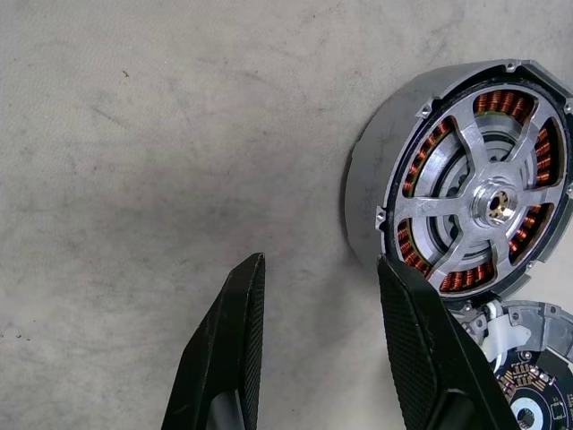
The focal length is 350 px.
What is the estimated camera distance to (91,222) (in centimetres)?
10.0

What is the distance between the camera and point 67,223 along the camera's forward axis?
0.320ft

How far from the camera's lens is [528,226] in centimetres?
13.7

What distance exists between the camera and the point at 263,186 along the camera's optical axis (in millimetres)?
115

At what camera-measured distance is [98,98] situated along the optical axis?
93 mm

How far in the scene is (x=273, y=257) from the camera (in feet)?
0.40

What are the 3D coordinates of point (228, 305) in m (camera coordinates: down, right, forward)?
(0.019, -0.011, 0.074)

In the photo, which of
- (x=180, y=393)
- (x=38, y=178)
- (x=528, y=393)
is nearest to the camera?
(x=180, y=393)

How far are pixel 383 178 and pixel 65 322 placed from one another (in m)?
0.10

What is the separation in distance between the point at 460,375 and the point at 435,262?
70 millimetres

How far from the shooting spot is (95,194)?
0.10 meters

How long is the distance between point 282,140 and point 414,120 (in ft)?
0.13

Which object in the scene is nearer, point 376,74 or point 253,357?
point 253,357

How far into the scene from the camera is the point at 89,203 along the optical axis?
9.8 centimetres

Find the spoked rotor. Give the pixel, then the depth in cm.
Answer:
(483, 208), 11.9 cm

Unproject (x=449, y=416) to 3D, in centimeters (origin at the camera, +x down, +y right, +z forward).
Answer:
(3.5, 2.9, 6.1)

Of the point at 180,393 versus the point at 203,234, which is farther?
the point at 203,234

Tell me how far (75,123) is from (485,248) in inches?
5.61
